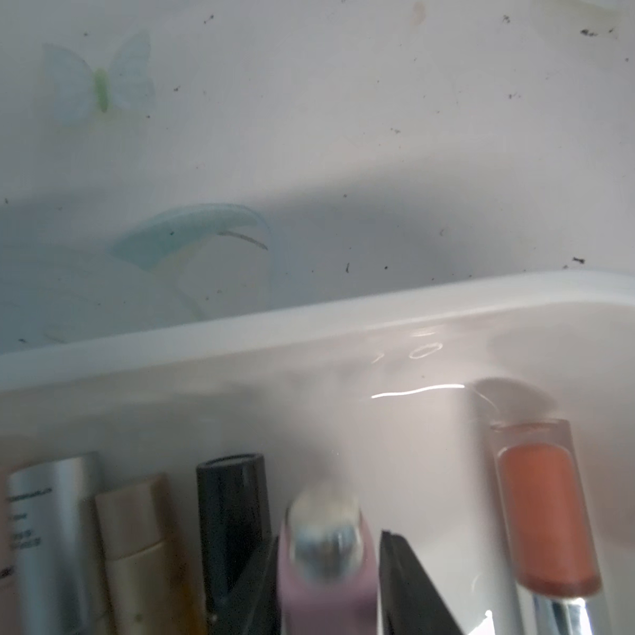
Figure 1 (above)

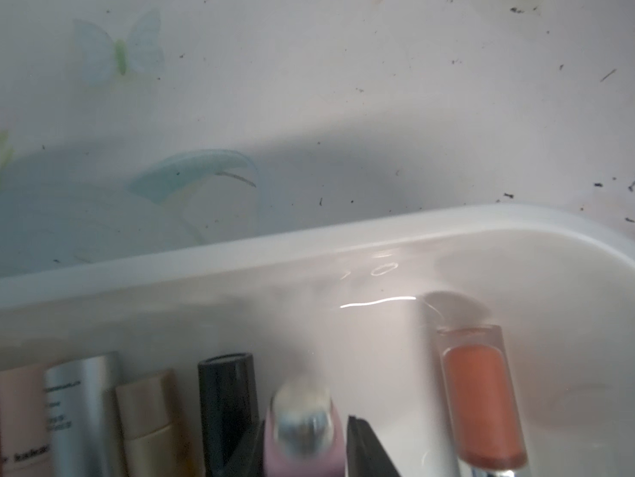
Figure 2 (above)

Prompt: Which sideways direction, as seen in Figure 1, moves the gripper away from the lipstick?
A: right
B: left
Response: B: left

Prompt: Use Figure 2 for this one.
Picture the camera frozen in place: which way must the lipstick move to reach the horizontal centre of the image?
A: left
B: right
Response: A: left

